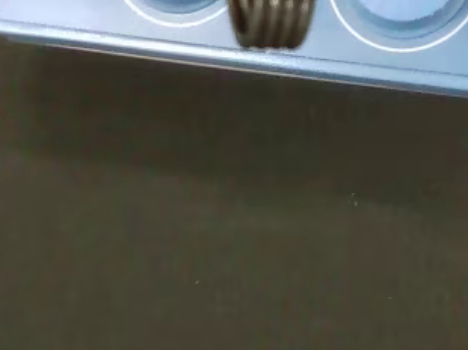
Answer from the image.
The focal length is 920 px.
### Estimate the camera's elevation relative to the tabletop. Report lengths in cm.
The camera is 25.0 cm above the tabletop.

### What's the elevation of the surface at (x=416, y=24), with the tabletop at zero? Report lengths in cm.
Relative to the tabletop, the height of the surface at (x=416, y=24) is 3.7 cm.

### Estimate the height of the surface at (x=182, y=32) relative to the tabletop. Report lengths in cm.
The surface at (x=182, y=32) is 3.2 cm above the tabletop.

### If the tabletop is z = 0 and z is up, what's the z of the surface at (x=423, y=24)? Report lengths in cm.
Relative to the tabletop, the height of the surface at (x=423, y=24) is 3.6 cm.

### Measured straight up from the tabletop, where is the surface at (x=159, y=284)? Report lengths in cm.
Measured up from the tabletop, the surface at (x=159, y=284) is at 0.0 cm.

